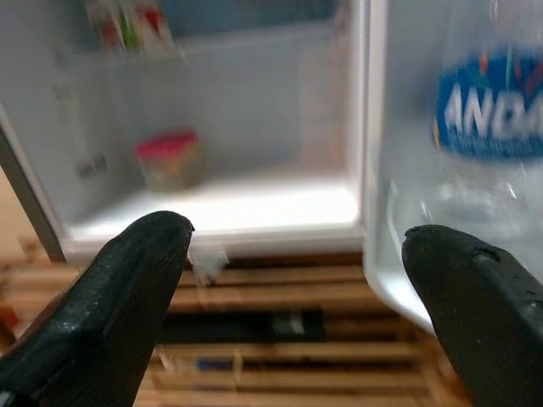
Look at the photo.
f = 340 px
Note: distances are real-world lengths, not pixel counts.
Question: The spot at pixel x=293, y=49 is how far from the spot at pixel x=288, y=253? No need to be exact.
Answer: ~0.28m

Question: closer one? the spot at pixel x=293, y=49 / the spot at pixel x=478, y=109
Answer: the spot at pixel x=478, y=109

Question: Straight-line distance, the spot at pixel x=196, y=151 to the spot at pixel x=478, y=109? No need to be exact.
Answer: ~0.42m

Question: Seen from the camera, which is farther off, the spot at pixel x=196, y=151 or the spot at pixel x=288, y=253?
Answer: the spot at pixel x=196, y=151

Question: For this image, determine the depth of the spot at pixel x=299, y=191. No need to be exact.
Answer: ~0.45m

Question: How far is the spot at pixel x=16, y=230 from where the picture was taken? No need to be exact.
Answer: ~0.46m

